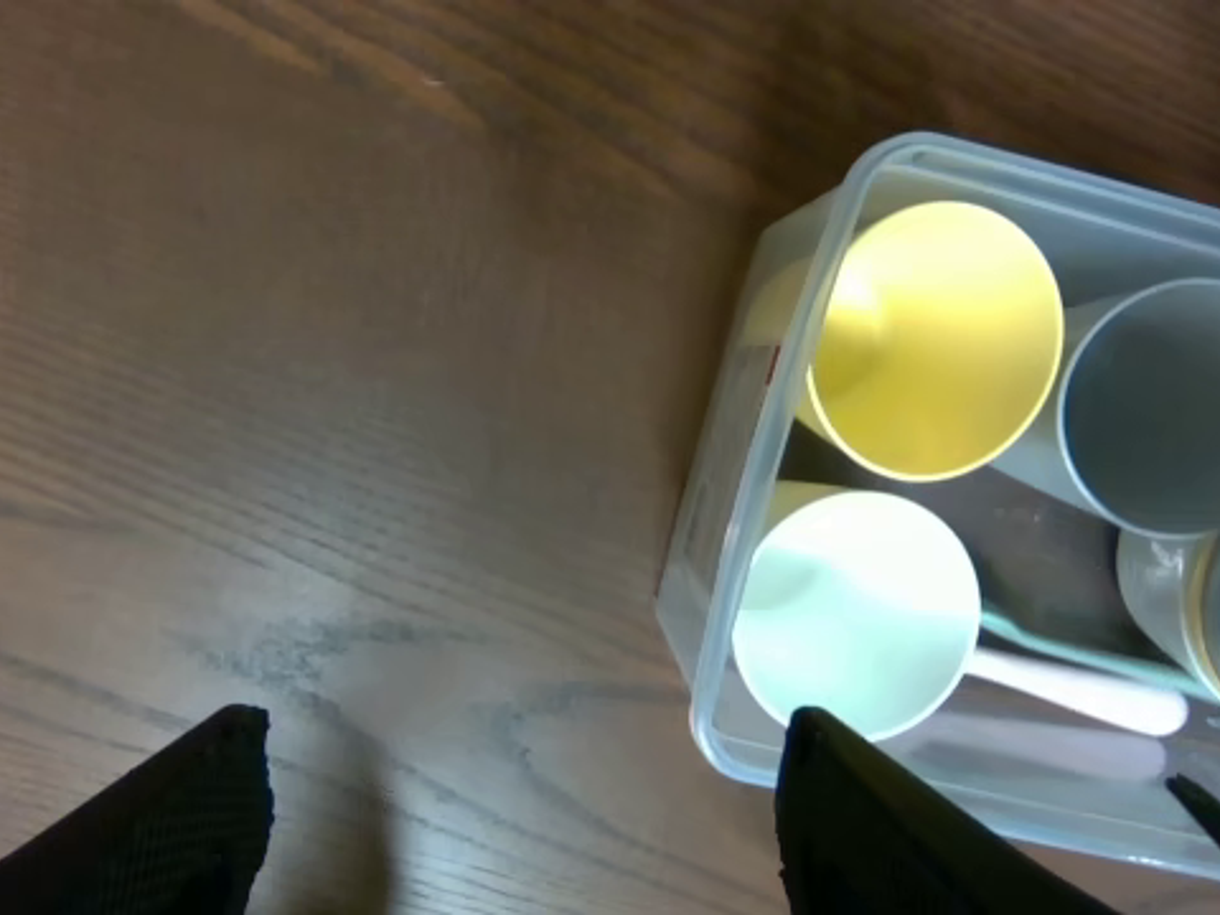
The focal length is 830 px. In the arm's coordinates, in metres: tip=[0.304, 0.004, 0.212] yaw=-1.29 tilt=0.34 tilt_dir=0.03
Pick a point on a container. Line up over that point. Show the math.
Container: pixel (1124, 237)
Going straight down, the gripper lands at: (460, 469)
Offset right in the picture ≈ 0.185 m
Offset up in the picture ≈ 0.080 m
Picture right, in the arm's axes = (cos(yaw), sin(yaw)) = (cos(-1.29), sin(-1.29)) = (0.277, -0.961)
Picture up, in the arm's axes = (-sin(yaw), cos(yaw)) = (0.961, 0.277)
Move = offset right × picture right + offset up × picture up = 0.185 × (0.277, -0.961) + 0.080 × (0.961, 0.277) = (0.128, -0.156) m
Goal = tip + move = (0.304, 0.004) + (0.128, -0.156) = (0.432, -0.152) m
Distance to move = √(0.128² + (-0.156)²) = 0.202 m
Lined up already (within 0.02 m)? 0.202 ≥ 0.02, so no
